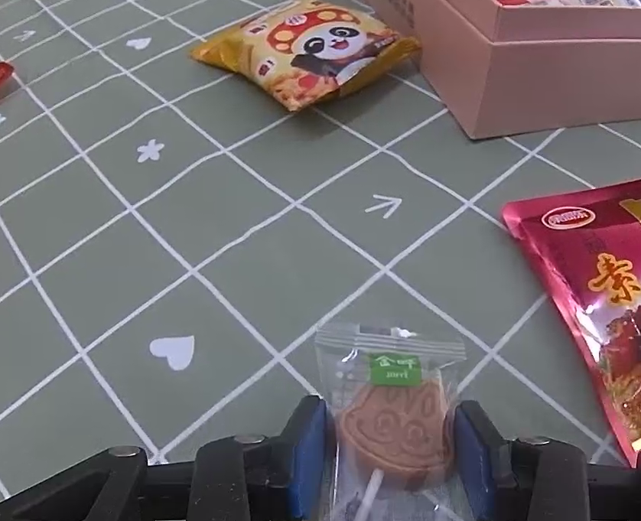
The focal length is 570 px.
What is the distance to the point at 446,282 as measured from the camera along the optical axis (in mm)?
203

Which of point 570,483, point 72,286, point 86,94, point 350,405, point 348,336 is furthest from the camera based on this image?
point 86,94

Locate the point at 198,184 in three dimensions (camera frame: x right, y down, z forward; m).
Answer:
(-0.052, -0.032, 0.240)

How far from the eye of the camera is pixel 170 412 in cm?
17.4

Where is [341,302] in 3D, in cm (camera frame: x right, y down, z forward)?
(0.7, 1.5, 19.9)

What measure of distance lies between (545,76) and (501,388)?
144 mm

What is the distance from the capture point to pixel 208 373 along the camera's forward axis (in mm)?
182

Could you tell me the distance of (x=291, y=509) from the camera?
97mm

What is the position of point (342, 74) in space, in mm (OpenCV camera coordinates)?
(9, -87, 260)

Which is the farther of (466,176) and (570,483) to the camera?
(466,176)

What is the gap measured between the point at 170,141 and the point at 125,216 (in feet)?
0.161

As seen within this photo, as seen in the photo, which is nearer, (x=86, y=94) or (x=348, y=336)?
(x=348, y=336)

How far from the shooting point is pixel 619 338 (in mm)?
172

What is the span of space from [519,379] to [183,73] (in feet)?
0.766

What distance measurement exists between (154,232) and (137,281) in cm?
2.4

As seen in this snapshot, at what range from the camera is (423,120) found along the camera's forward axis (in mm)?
265

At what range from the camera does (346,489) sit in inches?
5.39

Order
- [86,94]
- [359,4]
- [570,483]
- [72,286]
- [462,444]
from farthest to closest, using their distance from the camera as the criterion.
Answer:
1. [359,4]
2. [86,94]
3. [72,286]
4. [462,444]
5. [570,483]

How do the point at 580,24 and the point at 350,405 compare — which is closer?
the point at 350,405

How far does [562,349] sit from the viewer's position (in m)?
0.184

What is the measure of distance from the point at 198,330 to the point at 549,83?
0.607 ft

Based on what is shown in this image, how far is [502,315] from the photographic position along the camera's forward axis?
0.194 meters

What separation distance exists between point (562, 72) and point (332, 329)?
0.519 feet
